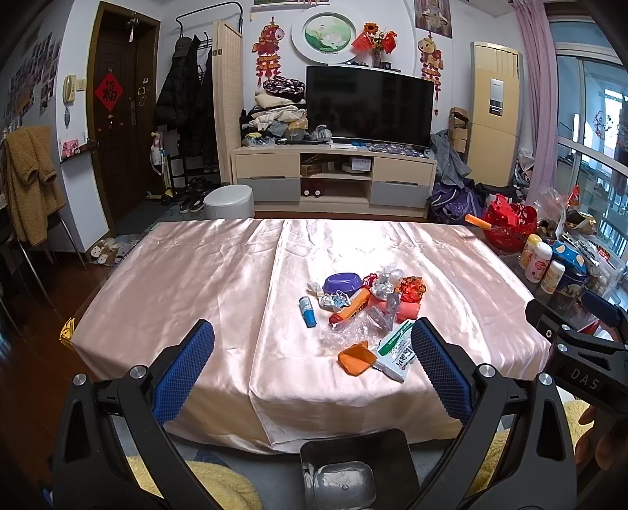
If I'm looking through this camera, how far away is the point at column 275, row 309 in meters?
0.406 m
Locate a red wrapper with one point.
column 413, row 289
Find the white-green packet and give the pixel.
column 397, row 351
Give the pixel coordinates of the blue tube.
column 307, row 312
